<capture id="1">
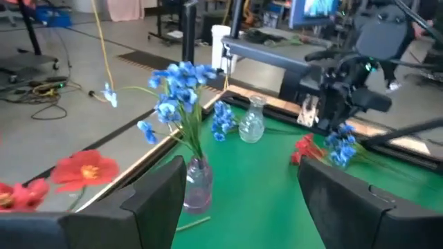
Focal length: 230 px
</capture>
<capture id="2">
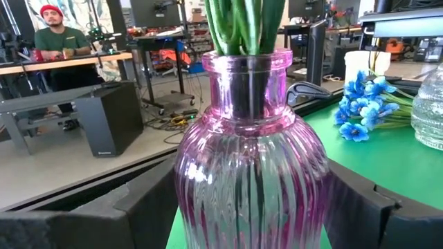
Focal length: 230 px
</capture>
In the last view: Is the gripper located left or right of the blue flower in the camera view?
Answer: left
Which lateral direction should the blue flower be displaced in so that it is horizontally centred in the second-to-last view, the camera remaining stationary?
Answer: right
